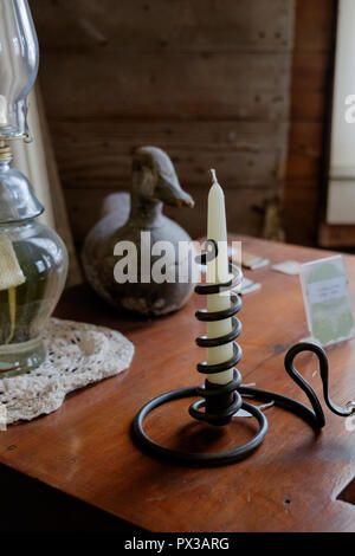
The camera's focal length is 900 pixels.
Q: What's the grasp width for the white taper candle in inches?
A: ~0.7 inches
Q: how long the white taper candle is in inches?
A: ~7.0 inches
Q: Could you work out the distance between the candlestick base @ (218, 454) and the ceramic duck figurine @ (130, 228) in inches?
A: ~14.3 inches
